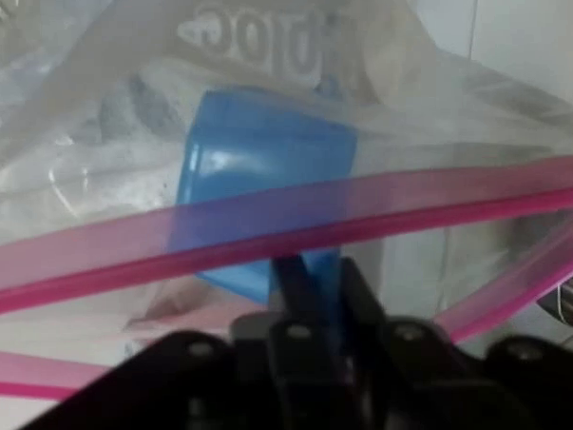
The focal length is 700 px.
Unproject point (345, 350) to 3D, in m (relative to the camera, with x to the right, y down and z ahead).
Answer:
(0.012, 0.028, 0.144)

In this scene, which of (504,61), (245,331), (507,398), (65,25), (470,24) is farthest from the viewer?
(504,61)

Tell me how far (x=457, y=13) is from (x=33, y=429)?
43.7 centimetres

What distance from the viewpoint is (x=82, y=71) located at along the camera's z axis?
0.885ft

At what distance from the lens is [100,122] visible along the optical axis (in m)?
0.28

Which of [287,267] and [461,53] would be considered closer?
[287,267]

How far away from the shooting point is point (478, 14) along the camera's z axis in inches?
19.41

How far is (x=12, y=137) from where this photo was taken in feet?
0.86

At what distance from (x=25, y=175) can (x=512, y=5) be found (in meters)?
0.38

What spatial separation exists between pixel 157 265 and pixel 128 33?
0.507ft

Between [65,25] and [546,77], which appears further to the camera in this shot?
[546,77]

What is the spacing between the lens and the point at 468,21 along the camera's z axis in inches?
19.12

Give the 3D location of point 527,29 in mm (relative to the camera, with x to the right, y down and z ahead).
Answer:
(171, -134, 539)

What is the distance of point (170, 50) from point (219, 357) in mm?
200

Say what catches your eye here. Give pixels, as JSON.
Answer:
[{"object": "blue scoop", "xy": [268, 146]}]

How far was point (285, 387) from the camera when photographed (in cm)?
10.3

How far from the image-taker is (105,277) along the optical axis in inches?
6.02

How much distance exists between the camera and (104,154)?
11.12 inches
